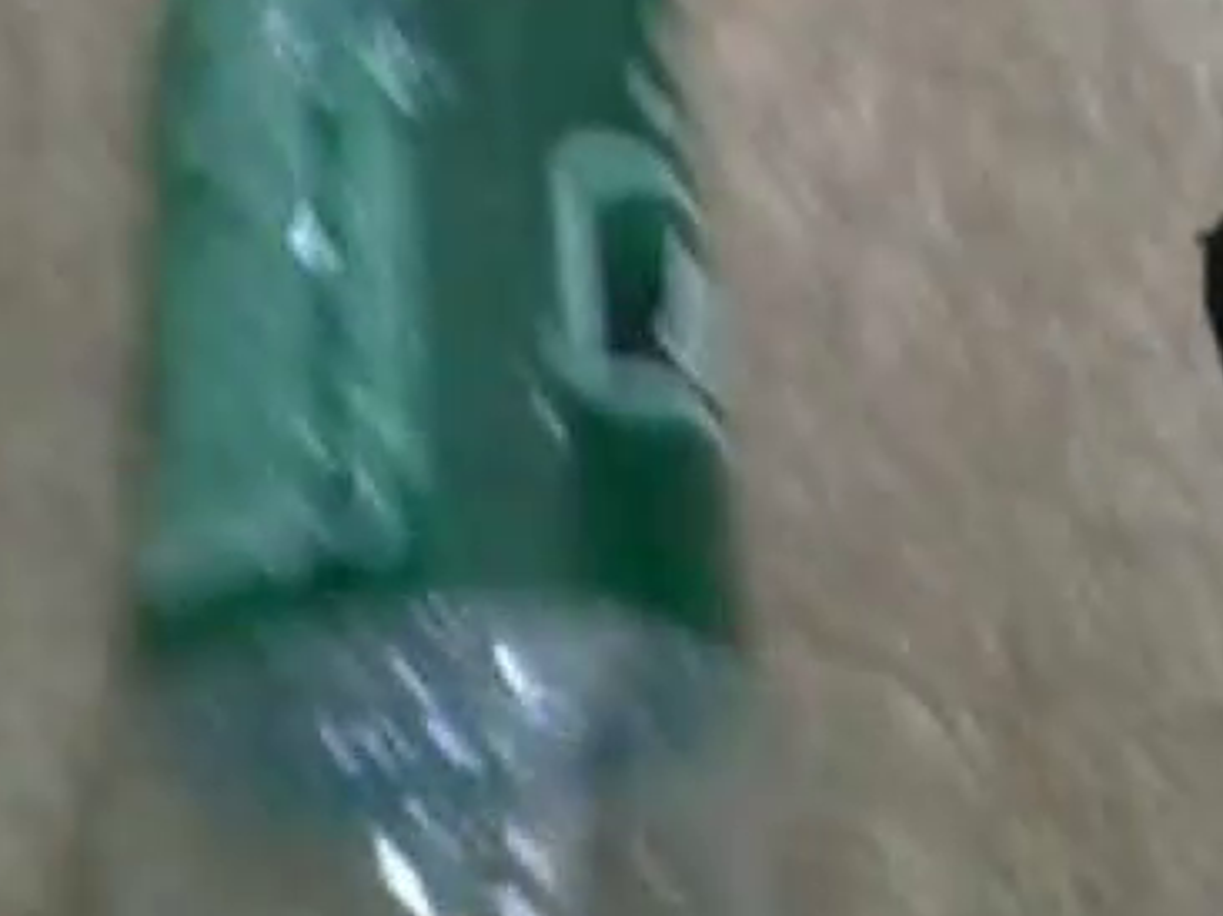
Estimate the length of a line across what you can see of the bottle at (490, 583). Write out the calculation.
Physical size ≈ 5.3 cm
Endpoints: (135, 583), (733, 583)
Size in the image = 733 − 135 = 598 px
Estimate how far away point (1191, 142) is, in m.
0.225
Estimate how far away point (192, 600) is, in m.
0.139
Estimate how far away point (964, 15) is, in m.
0.233
